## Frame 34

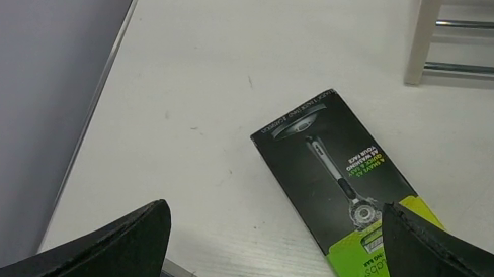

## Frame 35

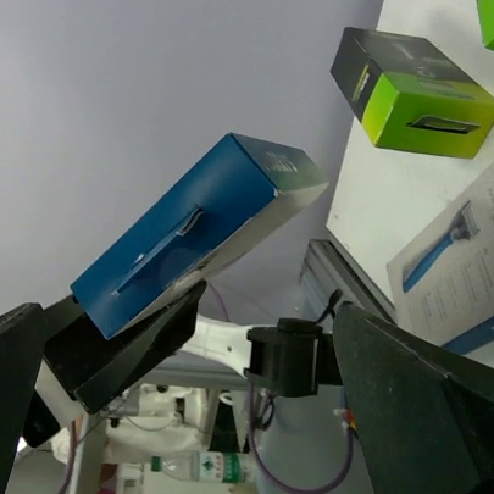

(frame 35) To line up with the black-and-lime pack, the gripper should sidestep right.
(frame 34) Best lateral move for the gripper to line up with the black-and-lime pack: right.
